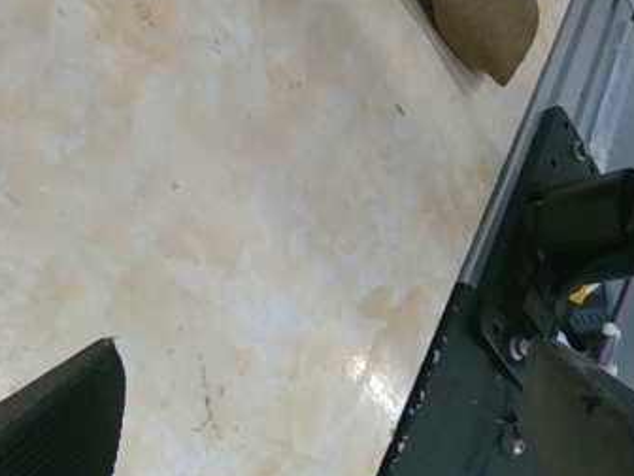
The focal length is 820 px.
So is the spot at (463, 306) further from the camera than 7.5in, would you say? Yes
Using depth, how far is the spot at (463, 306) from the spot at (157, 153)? About 19.9cm
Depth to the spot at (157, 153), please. About 30.5cm
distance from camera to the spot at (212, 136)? About 32.6cm
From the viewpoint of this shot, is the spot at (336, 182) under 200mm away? No
